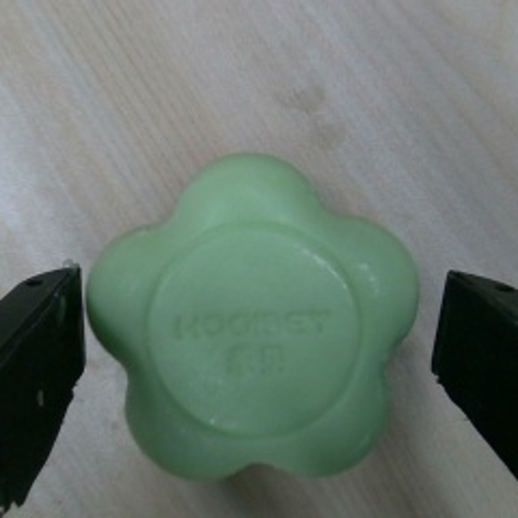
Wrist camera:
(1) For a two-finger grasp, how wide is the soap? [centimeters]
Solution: 6.1 cm
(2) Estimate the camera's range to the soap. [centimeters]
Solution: 8.3 cm
